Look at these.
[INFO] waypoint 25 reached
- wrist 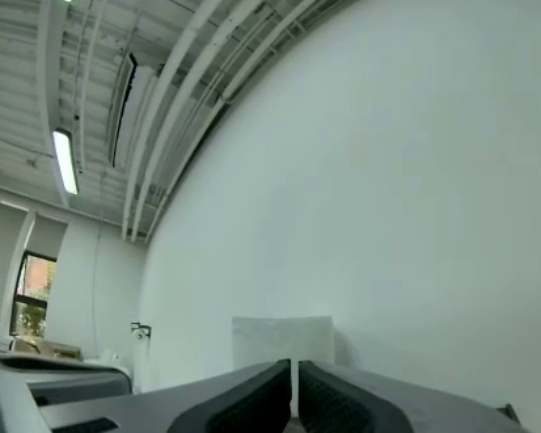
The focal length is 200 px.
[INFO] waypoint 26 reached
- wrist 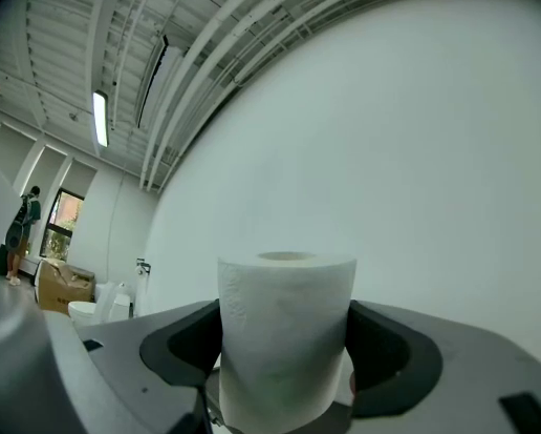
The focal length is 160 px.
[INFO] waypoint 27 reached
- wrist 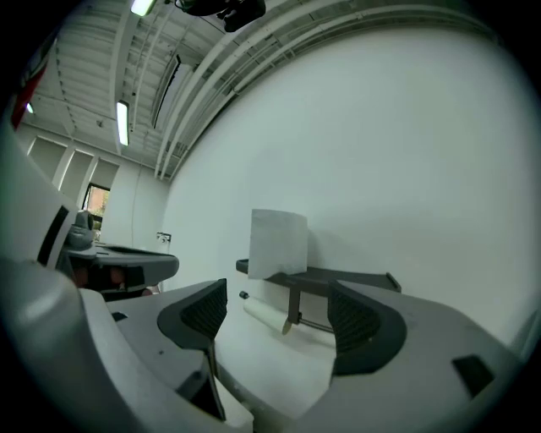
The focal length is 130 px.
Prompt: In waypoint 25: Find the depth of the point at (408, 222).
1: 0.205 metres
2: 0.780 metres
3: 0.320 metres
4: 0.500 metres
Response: 1: 0.205 metres

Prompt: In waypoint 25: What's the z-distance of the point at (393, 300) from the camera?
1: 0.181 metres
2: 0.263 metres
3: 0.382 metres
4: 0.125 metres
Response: 1: 0.181 metres

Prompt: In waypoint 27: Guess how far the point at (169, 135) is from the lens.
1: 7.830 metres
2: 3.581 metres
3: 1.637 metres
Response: 3: 1.637 metres

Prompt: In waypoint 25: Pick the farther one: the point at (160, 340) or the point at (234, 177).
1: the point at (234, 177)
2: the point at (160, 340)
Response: 2: the point at (160, 340)

